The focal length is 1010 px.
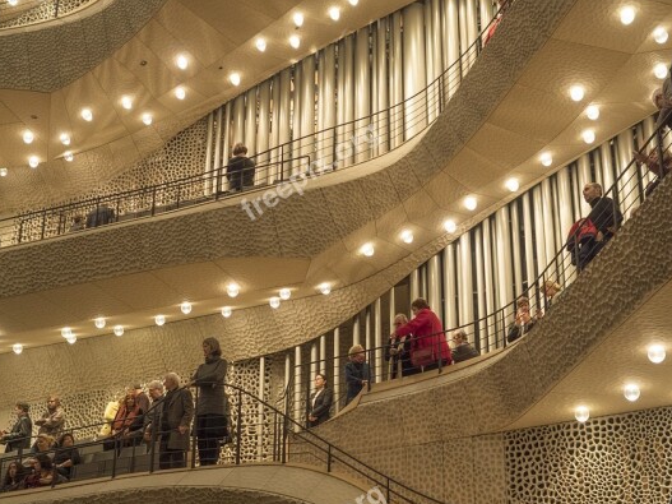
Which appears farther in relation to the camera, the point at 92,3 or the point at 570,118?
the point at 92,3

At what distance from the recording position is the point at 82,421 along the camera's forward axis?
59.6 feet

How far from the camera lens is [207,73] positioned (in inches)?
690

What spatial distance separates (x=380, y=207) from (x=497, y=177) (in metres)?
1.69

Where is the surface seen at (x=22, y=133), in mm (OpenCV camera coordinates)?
(-5767, -2183, 18655)

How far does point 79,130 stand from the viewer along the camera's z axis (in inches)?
738

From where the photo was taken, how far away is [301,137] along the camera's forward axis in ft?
55.7

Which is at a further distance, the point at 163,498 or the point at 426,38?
the point at 426,38

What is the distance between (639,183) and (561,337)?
5.43 ft

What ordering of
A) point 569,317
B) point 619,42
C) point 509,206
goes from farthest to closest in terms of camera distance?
point 509,206, point 619,42, point 569,317

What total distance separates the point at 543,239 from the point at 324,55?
5.79 meters

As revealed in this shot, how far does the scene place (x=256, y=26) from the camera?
16.3m

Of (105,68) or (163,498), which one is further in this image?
(105,68)

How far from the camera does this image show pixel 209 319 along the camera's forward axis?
17450mm

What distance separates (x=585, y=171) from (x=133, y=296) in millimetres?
7336

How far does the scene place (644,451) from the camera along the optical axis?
11219 mm

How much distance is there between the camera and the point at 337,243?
1447cm

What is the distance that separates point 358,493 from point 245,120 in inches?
372

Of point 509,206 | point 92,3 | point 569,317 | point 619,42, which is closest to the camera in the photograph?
point 569,317

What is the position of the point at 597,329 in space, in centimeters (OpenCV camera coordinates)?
(237, 71, 922)

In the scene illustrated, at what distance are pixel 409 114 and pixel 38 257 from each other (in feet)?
20.4

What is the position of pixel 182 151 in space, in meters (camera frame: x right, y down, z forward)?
(-2.93, -1.93, 19.40)

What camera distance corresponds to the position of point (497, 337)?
13.8 meters
